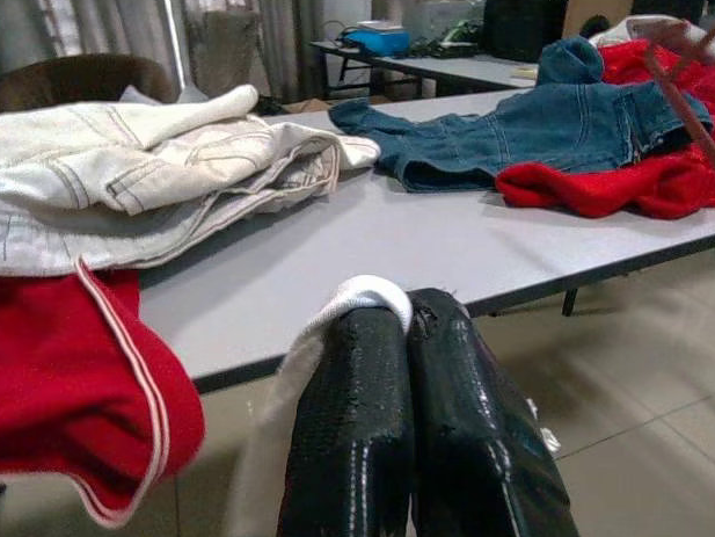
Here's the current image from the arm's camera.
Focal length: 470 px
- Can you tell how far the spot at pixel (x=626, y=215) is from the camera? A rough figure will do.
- Looks like 18 in.
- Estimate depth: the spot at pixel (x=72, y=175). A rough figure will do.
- It's roughly 10 in from the lens.
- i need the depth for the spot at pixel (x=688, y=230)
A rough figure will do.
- It's about 16 in away.
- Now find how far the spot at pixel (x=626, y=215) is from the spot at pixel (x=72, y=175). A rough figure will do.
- Around 18 in, point to point.
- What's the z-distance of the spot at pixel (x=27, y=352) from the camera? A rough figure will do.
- 9 in.
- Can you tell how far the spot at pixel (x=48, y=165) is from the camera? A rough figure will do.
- It's about 10 in away.
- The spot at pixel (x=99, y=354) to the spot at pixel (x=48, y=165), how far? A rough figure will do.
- It's about 4 in.
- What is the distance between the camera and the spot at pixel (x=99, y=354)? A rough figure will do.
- That's 9 in.
